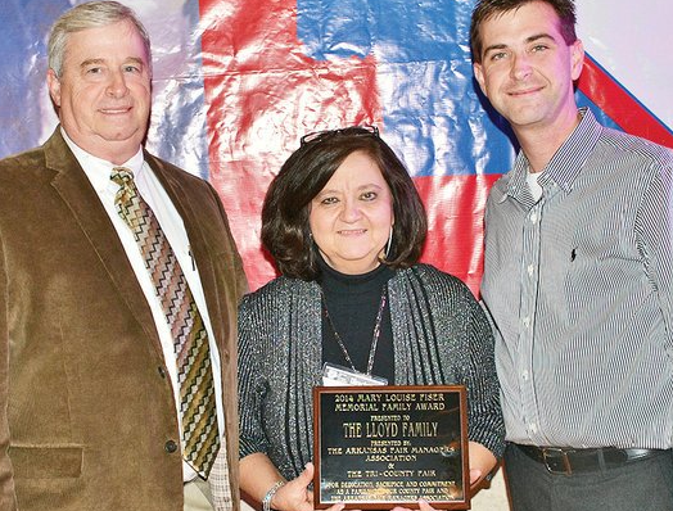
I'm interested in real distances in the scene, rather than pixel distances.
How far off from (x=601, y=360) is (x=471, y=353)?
310mm

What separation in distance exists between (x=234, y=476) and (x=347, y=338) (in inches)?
20.8

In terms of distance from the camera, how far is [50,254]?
2.14m

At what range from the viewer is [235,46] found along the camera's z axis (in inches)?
115

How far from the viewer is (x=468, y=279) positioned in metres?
3.00

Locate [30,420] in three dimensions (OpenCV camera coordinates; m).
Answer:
(-0.70, 0.38, 2.12)

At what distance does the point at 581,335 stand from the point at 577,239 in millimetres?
222

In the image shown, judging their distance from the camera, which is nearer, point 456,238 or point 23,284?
point 23,284

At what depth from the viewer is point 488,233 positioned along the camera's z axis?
2.44 m

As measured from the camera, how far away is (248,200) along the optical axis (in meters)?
2.98

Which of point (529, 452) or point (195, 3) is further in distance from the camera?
point (195, 3)

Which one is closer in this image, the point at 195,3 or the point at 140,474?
the point at 140,474

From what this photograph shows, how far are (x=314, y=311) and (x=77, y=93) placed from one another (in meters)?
0.79

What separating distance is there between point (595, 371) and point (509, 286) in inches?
12.1

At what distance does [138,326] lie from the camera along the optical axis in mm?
2161

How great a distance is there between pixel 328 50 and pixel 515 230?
3.34ft

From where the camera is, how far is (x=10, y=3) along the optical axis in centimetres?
288

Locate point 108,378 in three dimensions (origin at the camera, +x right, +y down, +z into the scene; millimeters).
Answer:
(-526, 283, 2127)

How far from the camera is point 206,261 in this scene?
2.42 m

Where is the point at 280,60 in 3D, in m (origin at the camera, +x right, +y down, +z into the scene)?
(-0.18, -0.62, 2.92)

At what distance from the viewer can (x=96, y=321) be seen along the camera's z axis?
84.0 inches
